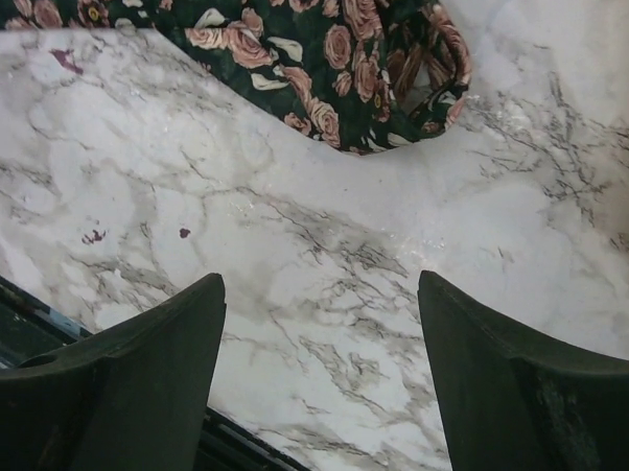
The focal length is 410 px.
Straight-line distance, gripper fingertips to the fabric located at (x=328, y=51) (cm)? around 14.9 cm
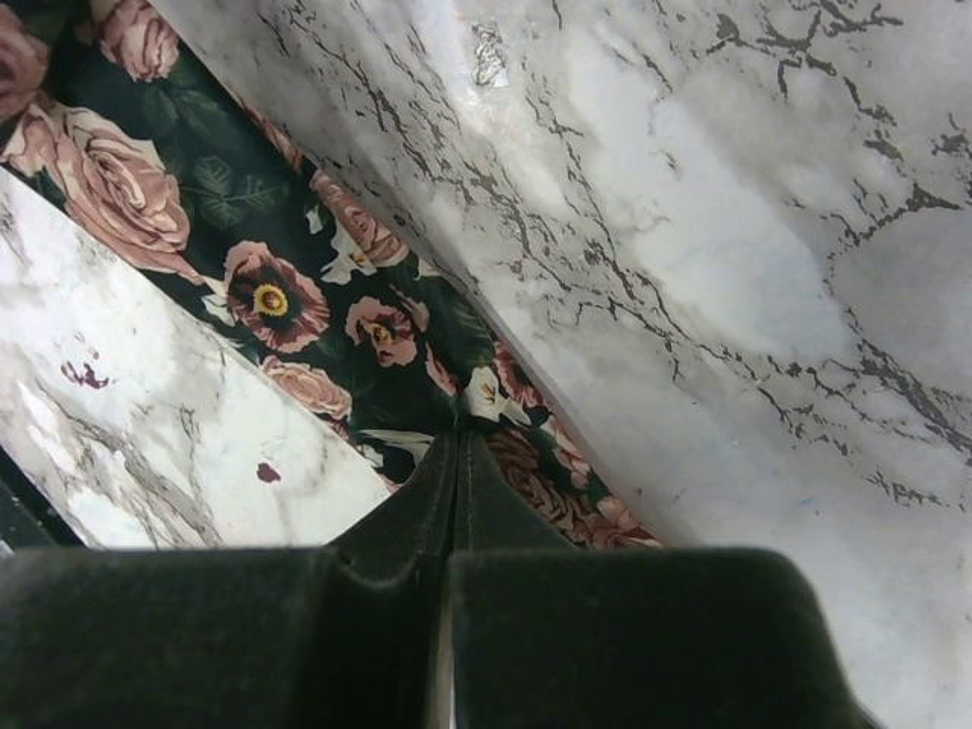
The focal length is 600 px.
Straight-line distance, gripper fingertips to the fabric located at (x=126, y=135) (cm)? around 10.3 cm
